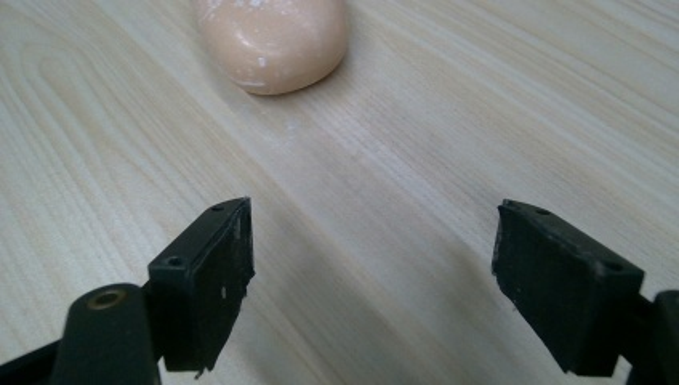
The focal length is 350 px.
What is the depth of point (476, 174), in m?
0.127
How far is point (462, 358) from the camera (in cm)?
10.7
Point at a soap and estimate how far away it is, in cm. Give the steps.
Pixel: (276, 40)
Opposite edges: (207, 47), (346, 47)
Span in pixels = 346 - 207 = 139 px
True span ≈ 5.3 cm
Depth = focal length × true span / span in pixels = 350 × 5.3 / 139 = 13.3 cm
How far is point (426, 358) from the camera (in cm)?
10.8
